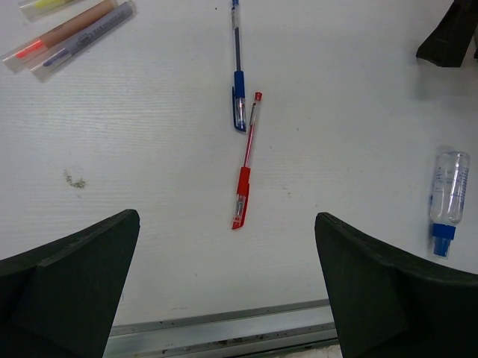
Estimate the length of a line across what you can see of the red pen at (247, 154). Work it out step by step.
Real size ≈ 14.6 cm
Endpoints: (238, 228), (256, 92)
Size in the image = √((256 − 238)² + (228 − 92)²) = 137 px
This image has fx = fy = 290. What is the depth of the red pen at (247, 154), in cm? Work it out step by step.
Depth = focal length × real size ÷ size in the image = 290 × 14.6 ÷ 137 = 30.9 cm
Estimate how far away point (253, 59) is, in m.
0.320
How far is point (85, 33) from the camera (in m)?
0.275
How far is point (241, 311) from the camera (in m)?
0.303
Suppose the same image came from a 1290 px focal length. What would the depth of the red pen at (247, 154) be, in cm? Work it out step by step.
Depth = focal length × real size ÷ size in the image = 1290 × 14.6 ÷ 137 = 137.5 cm
